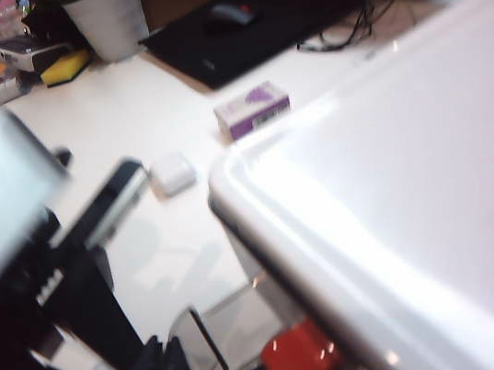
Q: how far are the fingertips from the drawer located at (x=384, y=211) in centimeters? 6.6 centimeters
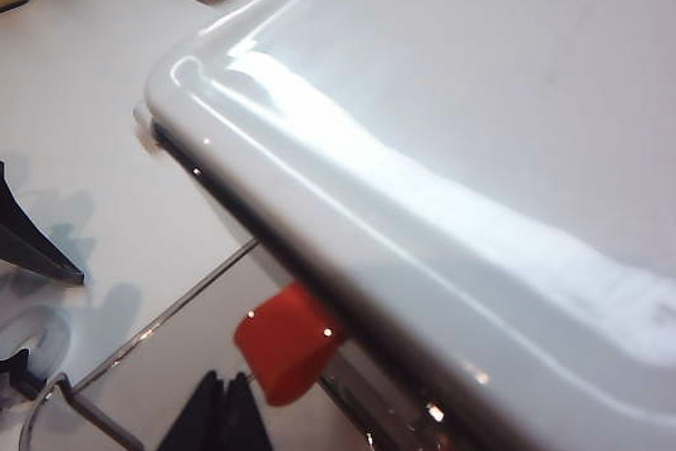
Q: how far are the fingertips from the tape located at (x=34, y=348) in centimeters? 24.8 centimeters
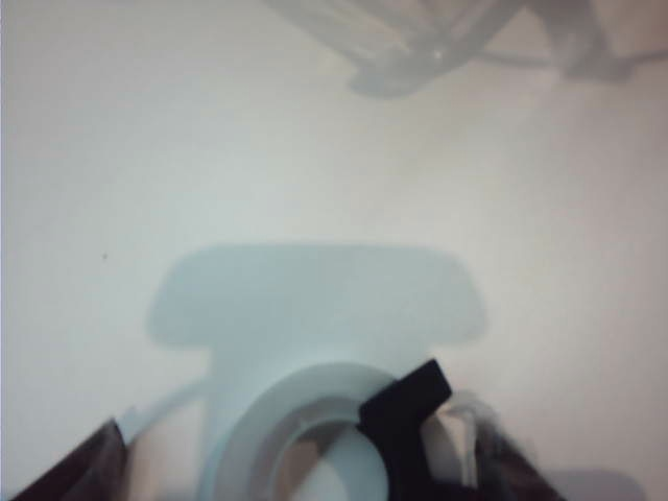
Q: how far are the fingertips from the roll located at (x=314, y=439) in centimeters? 1.3 centimeters
